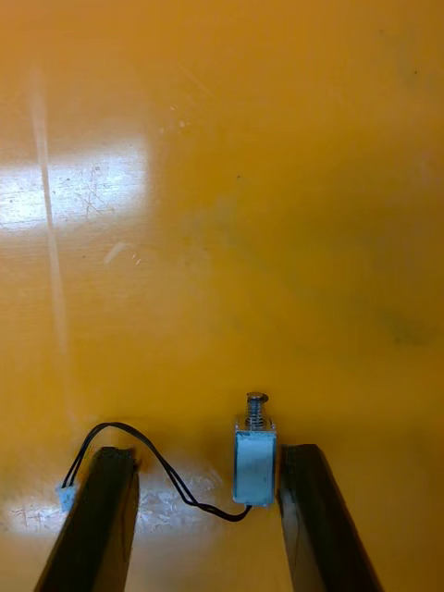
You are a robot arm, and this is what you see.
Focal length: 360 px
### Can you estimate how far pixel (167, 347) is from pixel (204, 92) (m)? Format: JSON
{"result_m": 0.07}

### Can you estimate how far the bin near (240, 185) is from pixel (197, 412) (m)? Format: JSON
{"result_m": 0.07}

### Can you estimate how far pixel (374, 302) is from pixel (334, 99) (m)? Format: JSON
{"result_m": 0.06}

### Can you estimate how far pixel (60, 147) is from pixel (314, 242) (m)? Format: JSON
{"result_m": 0.07}

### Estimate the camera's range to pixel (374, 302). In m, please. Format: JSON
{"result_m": 0.10}

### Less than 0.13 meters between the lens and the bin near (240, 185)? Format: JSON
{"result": true}

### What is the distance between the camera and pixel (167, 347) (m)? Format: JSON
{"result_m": 0.10}

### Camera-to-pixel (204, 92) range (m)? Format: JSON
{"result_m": 0.09}

